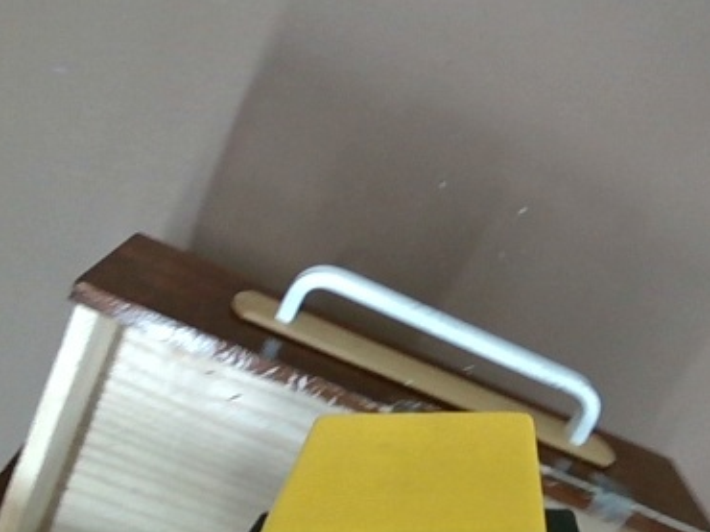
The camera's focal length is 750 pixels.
1. Which would the camera see as farther away: point <185, 16> or point <451, 519>?
point <185, 16>
2. Length of the straight line joining point <133, 392> and point <455, 20>? Measure in cm.
27.5 cm
3. what's the real distance point <185, 16> to point <394, 241>
Measure in cm.
18.3 cm
4. point <593, 509> further from lens than point <83, 106>
no
5. Pick the farther one: point <133, 392> or point <394, 241>.
point <394, 241>
